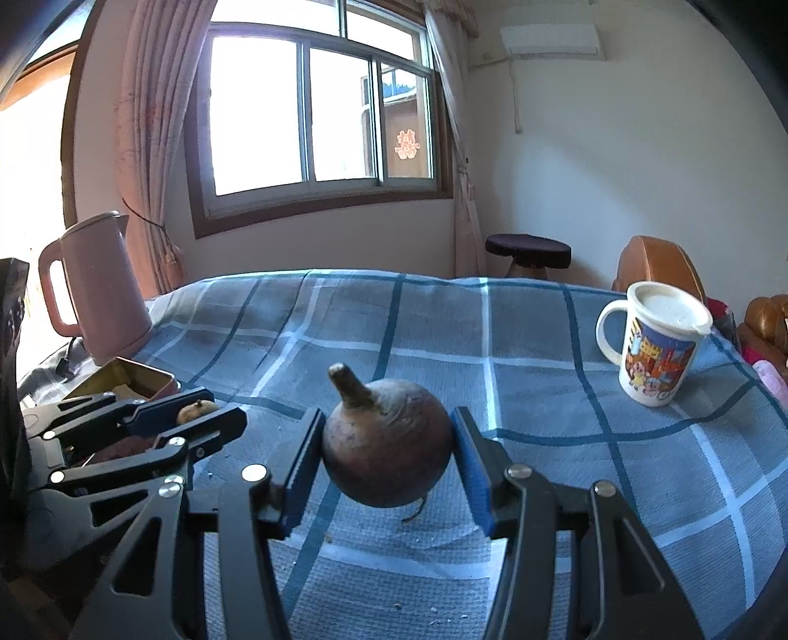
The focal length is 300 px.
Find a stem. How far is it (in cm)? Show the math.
Location: (357, 396)
Endpoints: (329, 368), (367, 408)
Size in the image = √((367 - 329)² + (408 - 368)²) = 55 px
Physical size ≈ 1.8 cm
Depth = focal length · physical size / size in the image = 300 · 1.8 / 55 = 9.8 cm
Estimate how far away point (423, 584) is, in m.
0.114
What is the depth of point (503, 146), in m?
1.928
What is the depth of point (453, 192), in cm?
212.2
